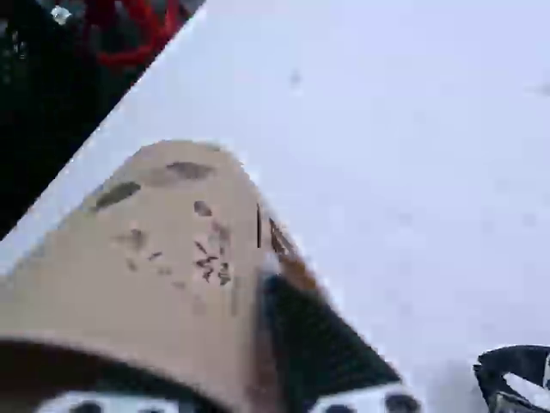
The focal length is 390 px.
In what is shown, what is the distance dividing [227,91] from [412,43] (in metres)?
0.15

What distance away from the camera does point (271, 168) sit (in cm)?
30.7

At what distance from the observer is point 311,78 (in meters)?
0.32

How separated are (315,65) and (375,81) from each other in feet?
0.16

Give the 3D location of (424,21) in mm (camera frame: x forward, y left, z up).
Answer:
(316, -128, 145)

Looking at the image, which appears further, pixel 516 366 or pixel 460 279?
pixel 460 279

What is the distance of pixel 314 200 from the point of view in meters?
0.30

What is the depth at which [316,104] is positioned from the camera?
31.4 cm

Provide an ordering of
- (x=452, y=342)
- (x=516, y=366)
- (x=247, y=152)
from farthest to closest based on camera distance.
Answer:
1. (x=247, y=152)
2. (x=452, y=342)
3. (x=516, y=366)

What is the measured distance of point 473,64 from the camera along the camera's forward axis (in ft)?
0.99

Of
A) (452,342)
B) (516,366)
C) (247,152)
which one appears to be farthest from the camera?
(247,152)

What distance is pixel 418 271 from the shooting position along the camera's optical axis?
10.74 inches

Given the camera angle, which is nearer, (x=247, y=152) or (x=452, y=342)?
(x=452, y=342)

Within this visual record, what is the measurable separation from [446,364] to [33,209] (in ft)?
1.11

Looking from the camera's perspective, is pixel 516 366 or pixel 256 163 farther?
pixel 256 163

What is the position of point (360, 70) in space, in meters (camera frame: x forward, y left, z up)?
(0.315, -0.076, 0.105)

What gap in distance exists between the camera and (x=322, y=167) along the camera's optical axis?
301mm

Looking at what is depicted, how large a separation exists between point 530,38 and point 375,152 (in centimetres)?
14.8

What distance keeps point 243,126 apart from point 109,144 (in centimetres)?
11.7

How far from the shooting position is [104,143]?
336mm

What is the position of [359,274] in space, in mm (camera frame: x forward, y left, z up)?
(278, -67, -51)

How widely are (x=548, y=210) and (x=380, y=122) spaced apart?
129 millimetres

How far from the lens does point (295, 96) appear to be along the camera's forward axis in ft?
1.04
